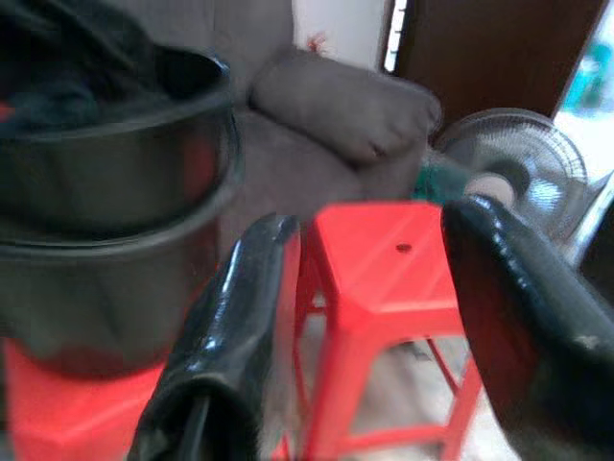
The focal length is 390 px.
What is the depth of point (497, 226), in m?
0.075
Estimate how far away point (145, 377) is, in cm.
42.7
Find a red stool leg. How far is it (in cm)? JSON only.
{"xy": [343, 367], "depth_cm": 59.1}
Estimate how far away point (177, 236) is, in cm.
33.1
